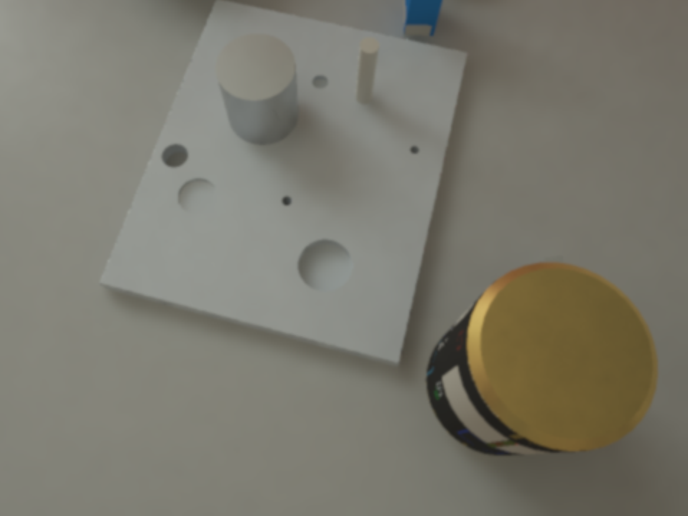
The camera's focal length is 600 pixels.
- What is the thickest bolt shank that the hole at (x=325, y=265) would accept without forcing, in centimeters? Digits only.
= 3
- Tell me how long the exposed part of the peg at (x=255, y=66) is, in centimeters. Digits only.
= 5
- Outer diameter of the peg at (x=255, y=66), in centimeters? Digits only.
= 5
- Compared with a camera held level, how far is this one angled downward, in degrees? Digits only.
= 71
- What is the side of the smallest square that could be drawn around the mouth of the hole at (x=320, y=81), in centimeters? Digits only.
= 1
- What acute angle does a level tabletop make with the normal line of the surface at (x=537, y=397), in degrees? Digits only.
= 90
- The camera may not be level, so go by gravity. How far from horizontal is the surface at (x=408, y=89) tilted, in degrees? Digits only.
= 0
